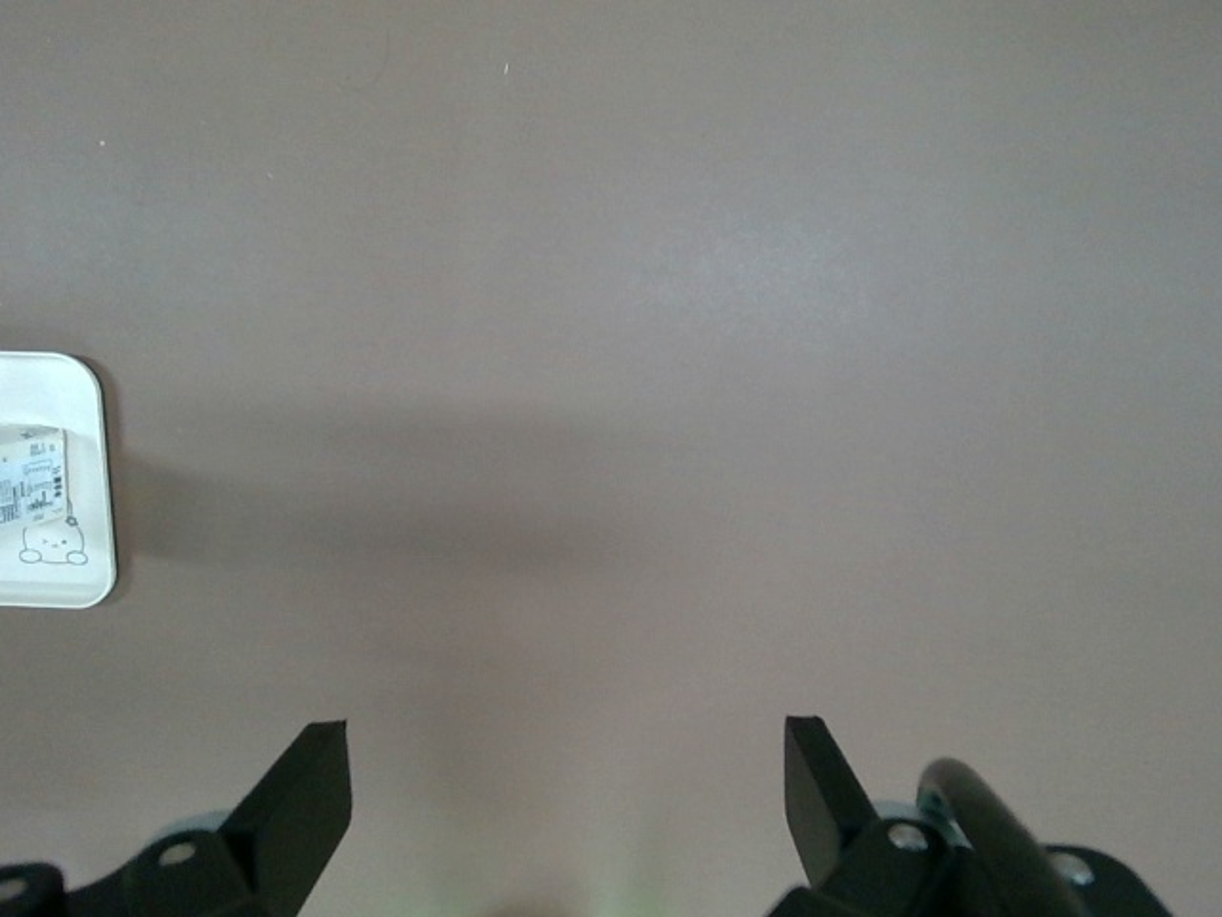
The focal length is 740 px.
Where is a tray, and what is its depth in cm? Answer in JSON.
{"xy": [90, 411], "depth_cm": 60.4}
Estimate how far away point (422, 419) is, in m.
0.603
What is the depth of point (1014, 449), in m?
0.590
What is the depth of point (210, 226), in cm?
58.2
